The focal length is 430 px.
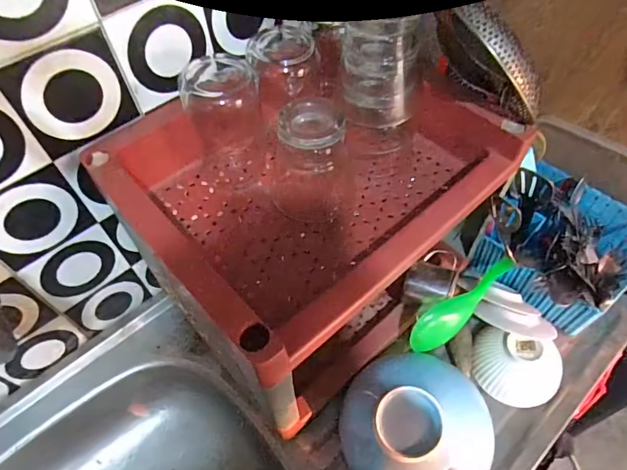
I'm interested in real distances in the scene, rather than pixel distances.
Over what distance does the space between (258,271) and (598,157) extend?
43.4 cm

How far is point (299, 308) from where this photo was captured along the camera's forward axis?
390 mm

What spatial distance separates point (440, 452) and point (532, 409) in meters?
0.171

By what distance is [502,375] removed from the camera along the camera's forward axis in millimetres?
537

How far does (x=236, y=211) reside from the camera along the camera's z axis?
1.522ft

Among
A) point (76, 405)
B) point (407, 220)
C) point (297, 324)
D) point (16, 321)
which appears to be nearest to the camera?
point (297, 324)

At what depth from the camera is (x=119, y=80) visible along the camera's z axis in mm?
412

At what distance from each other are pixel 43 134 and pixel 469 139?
419 millimetres

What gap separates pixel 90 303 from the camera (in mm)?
569

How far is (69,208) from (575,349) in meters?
0.632

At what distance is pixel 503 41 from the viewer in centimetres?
36.7

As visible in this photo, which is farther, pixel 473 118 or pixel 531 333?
pixel 531 333

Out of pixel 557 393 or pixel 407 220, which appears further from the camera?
pixel 557 393

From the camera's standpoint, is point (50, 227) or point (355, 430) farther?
point (355, 430)

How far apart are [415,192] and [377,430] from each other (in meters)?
0.258

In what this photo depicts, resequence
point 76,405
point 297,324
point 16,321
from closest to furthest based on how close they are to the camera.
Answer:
point 297,324 → point 16,321 → point 76,405

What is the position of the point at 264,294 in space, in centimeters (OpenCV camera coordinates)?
(-4.6, 5.5, 40.1)

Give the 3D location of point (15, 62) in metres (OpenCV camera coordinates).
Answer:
(-0.241, -0.140, 0.347)

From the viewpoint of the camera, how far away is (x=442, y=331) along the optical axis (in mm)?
530

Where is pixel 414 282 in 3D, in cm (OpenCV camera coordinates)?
(12.5, 6.0, 53.7)

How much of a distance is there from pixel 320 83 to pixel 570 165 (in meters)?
0.350

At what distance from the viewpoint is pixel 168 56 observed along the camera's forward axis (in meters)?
0.428

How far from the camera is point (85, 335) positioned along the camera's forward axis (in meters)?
0.587
